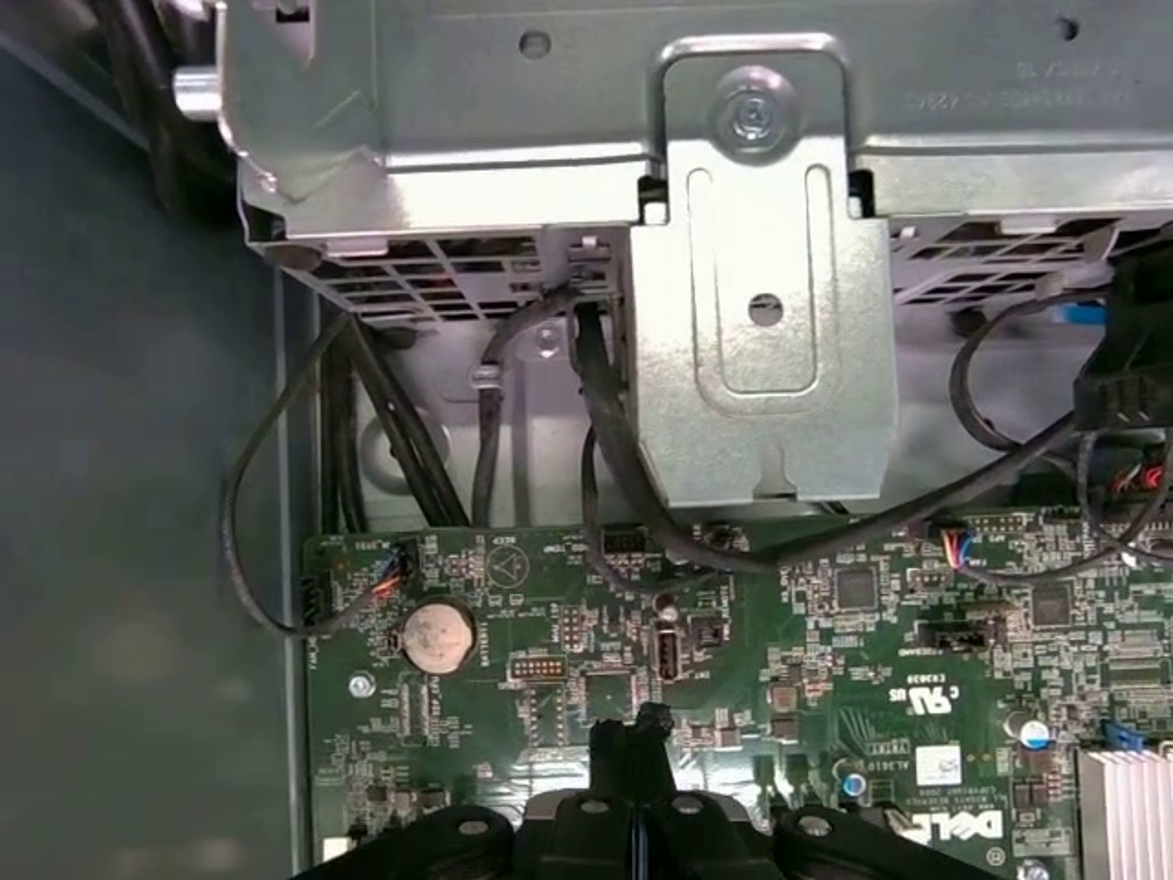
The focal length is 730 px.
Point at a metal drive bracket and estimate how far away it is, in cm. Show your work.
Pixel: (763, 349)
Endpoints: (746, 37), (768, 495)
Span in the image = √((768 - 746)² + (495 - 37)²) = 459 px
Actual span ≈ 8.6 cm
Distance = focal length × actual span / span in the image = 730 × 8.6 / 459 = 13.7 cm
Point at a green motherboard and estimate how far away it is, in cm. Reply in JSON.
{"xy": [866, 677], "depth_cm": 21.6}
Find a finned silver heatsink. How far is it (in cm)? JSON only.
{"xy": [1126, 787], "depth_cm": 20.5}
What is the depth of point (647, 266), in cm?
13.6
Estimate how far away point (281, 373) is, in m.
0.208
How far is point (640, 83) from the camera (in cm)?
13.6
